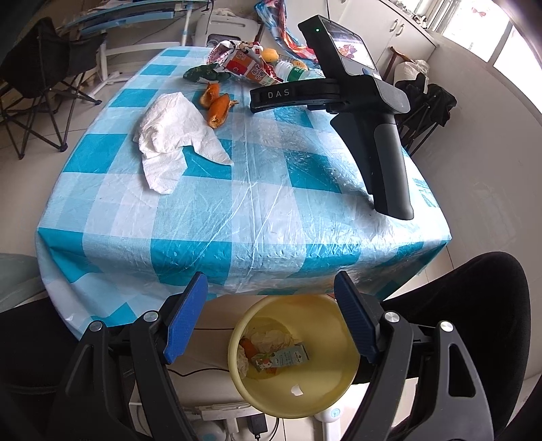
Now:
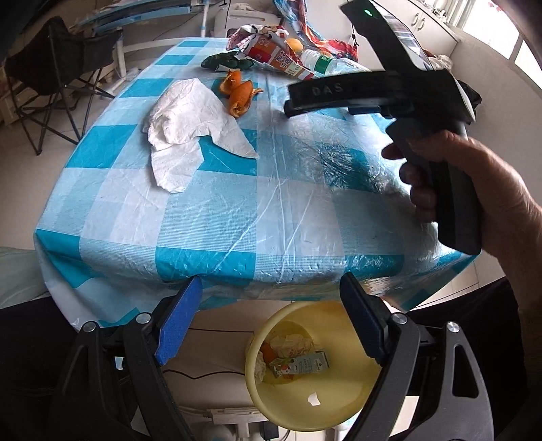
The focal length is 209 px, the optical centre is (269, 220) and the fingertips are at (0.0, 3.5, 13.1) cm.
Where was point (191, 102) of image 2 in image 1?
[175, 115]
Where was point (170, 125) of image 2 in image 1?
[158, 136]
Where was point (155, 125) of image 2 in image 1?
[144, 135]
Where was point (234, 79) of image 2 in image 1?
[213, 93]
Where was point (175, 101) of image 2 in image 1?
[162, 114]
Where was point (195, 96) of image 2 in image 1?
[179, 110]
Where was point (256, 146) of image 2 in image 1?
[231, 154]
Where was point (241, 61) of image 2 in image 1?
[219, 74]
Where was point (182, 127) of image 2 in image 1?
[168, 138]
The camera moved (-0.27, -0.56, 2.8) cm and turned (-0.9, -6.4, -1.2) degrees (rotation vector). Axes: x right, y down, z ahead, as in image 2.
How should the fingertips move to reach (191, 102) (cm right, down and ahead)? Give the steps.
Match in image 1: (175, 115)
Lens distortion: too large to triangulate
Depth by eye ≈ 14.6 cm
Right of the camera ≈ -6.6 cm
Down from the camera ≈ -9.8 cm
From the fingertips = (right, down, depth) - fingertips = (-6.6, -9.8, 14.6) - (0.0, 3.5, 13.1) = (-6.6, -13.3, 1.5) cm
Between the fingers? no
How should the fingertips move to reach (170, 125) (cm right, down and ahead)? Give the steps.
Match in image 1: (158, 136)
Lens distortion: too large to triangulate
Depth by eye ≈ 13.0 cm
Right of the camera ≈ -7.3 cm
Down from the camera ≈ -7.0 cm
From the fingertips = (right, down, depth) - fingertips = (-7.3, -7.0, 13.0) - (0.0, 3.5, 13.1) = (-7.3, -10.5, -0.1) cm
Between the fingers? no
